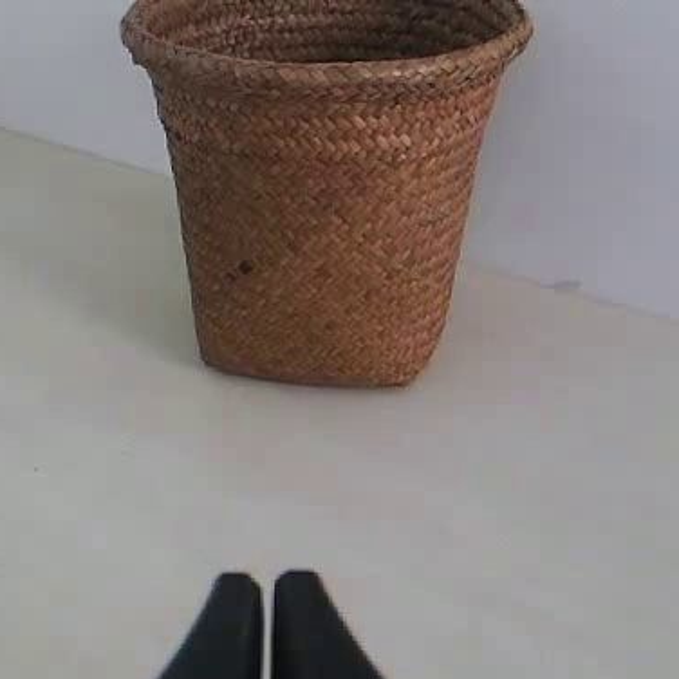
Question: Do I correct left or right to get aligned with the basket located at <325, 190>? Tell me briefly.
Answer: To bring the tool in line with the basket located at <325, 190>, nudge it right.

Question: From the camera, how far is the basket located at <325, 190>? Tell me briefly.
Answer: Seen from the camera, the basket located at <325, 190> lies at a depth of 53.4cm.

